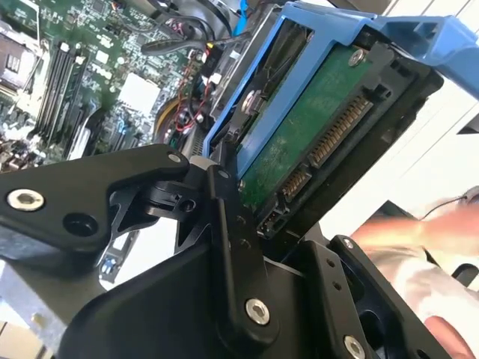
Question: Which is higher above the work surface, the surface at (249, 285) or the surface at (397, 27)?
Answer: The surface at (249, 285)

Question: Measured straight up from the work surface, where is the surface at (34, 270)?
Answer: 0.370 meters

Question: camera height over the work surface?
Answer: 0.413 meters

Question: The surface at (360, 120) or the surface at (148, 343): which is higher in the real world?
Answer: The surface at (148, 343)

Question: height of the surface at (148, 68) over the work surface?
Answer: 0.000 meters

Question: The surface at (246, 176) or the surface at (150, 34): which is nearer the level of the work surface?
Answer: The surface at (150, 34)

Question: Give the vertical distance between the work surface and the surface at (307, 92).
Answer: 0.299 meters

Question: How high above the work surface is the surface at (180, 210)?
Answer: 0.328 meters

